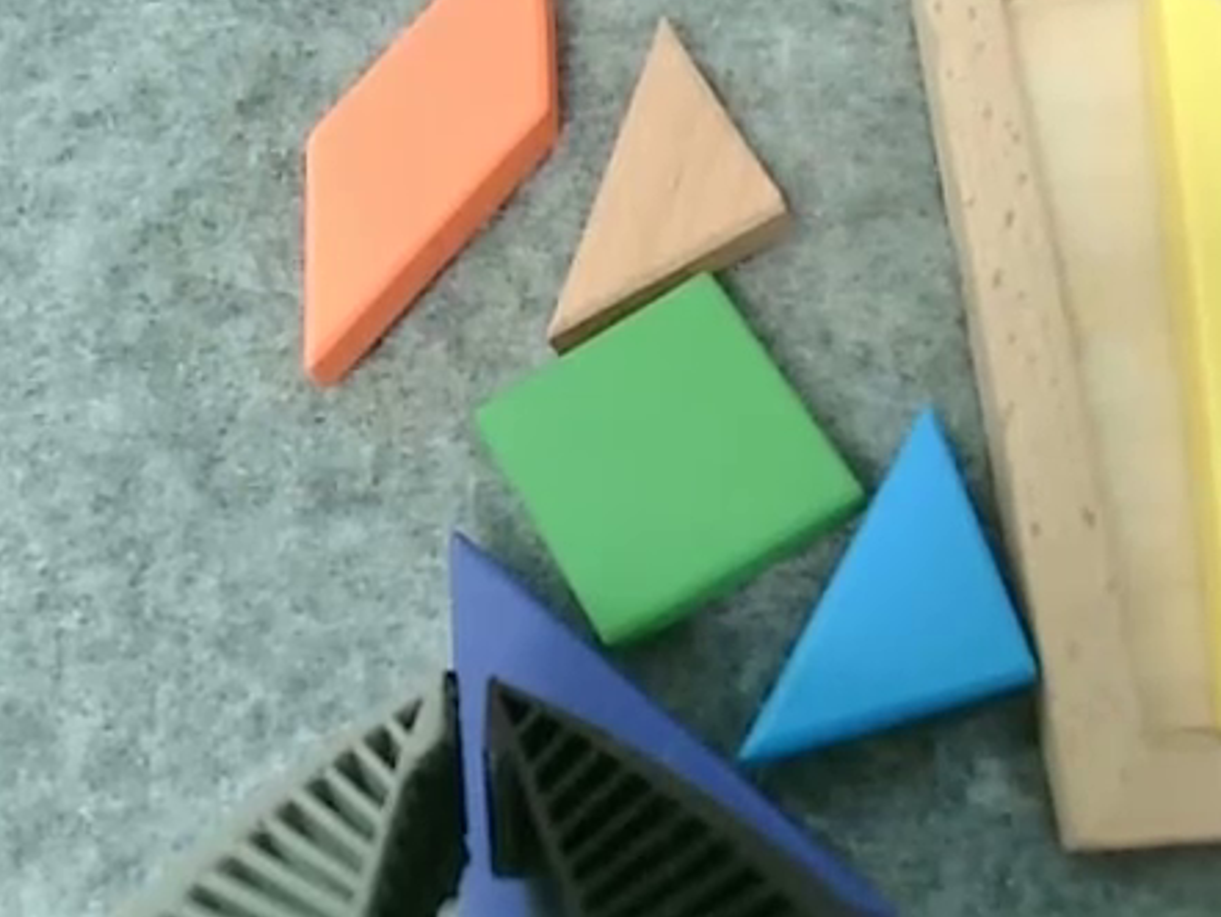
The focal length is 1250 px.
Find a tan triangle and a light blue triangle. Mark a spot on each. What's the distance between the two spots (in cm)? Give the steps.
Tan triangle: pixel (664, 197), depth ≈ 16.2 cm
Light blue triangle: pixel (904, 611), depth ≈ 13.7 cm
Gap across the image ≈ 5.7 cm
Depth gap = 16.2 - 13.7 = 2.5 cm
Total distance = √(gap across the image² + depth gap²) = √(5.7² + 2.5²) = 6.2 cm
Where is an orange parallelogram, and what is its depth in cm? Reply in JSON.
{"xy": [429, 133], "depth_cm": 17.2}
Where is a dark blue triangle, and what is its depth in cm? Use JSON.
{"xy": [515, 633], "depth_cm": 14.3}
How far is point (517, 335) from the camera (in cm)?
16.8
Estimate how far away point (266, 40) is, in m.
0.185
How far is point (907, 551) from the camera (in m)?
0.138
